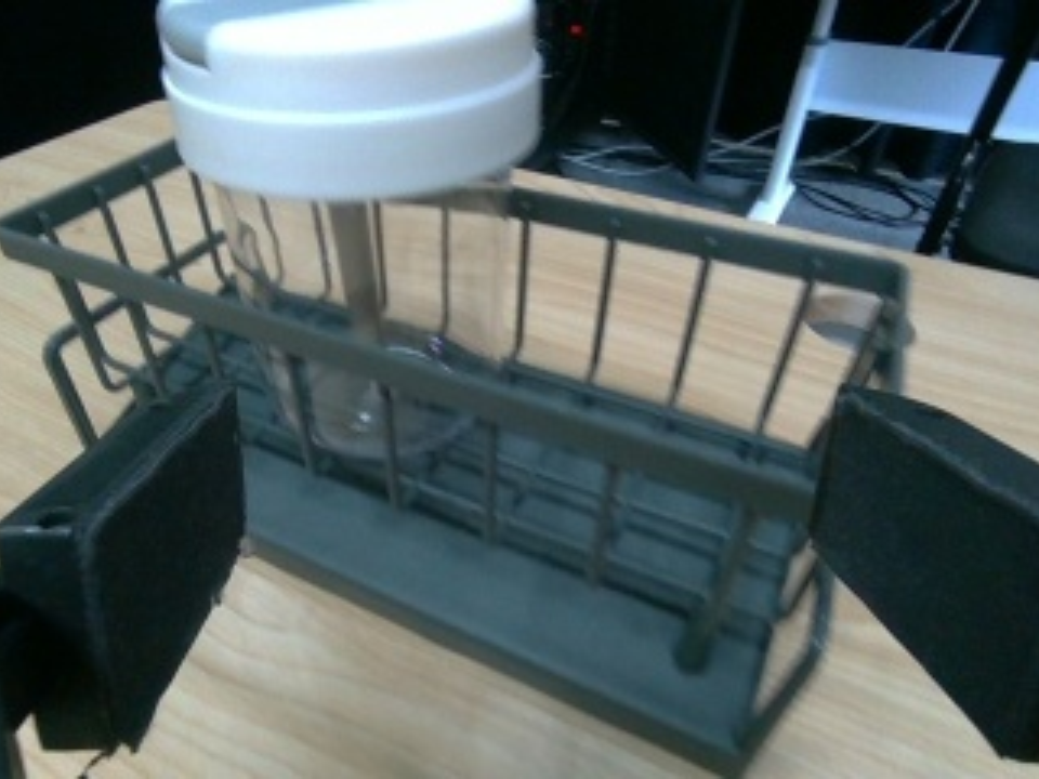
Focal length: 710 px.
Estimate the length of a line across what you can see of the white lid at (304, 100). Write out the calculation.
Actual size ≈ 7.5 cm
Endpoints: (170, 100), (537, 100)
Apparent size = 537 − 170 = 367 px
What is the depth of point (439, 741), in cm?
18.7
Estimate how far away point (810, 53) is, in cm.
146.3
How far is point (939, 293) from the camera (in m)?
0.351
